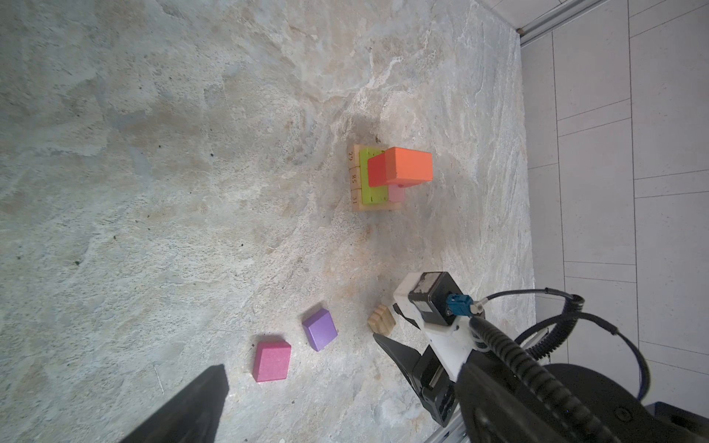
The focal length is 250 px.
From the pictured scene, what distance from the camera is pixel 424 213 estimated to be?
0.390 meters

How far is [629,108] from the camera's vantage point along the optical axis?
52.6cm

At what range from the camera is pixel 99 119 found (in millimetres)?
181

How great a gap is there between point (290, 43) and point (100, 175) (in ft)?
0.692

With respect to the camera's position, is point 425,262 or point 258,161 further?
point 425,262

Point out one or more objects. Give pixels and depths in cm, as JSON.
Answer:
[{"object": "orange block", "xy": [408, 164], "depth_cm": 26.9}, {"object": "red block", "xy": [376, 171], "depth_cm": 28.5}]

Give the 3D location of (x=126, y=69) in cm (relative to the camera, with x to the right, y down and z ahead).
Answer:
(-16.5, -12.0, 18.9)

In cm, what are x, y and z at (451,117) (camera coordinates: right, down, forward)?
(19.4, -19.6, 43.6)

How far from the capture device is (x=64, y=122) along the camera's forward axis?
17.0cm

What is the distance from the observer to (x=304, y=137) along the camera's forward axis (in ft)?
0.894

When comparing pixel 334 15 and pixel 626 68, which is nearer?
pixel 334 15

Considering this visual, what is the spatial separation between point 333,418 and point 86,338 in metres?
0.246

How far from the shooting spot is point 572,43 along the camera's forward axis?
1.920 ft

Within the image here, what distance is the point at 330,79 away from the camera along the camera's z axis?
293mm

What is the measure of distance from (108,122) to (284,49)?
171 millimetres

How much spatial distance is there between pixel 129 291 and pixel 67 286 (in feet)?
0.111

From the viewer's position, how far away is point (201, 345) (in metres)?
0.215

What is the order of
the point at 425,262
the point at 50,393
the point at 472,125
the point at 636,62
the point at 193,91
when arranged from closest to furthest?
1. the point at 50,393
2. the point at 193,91
3. the point at 425,262
4. the point at 472,125
5. the point at 636,62
